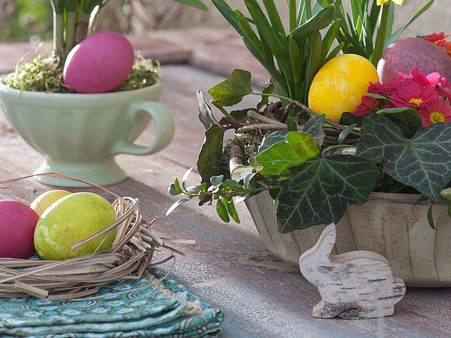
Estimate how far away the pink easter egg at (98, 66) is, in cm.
199.0
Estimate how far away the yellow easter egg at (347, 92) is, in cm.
182.2
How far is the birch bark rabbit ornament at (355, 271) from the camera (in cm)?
176.9
